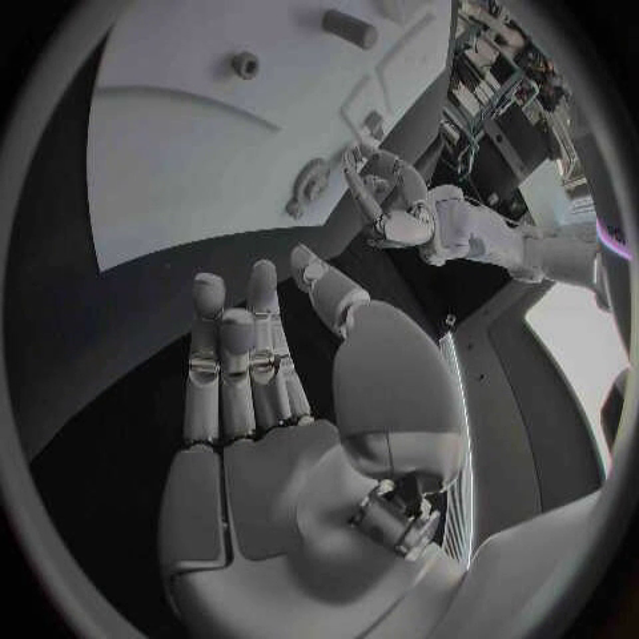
How far from the spot at pixel (180, 221) is the spot at pixel (164, 240), in metres? Leave out the unit.
Answer: 0.021
How far from the spot at pixel (245, 141) is the spot at pixel (191, 207), in metres? Leave out the unit.
Answer: 0.067
How far from the spot at pixel (244, 226) is the spot at pixel (220, 139), in metres? Leave out the unit.
Answer: 0.107
What's the depth of the spot at pixel (220, 139) in this frame, in metres? Leave out the unit.
Answer: 0.101
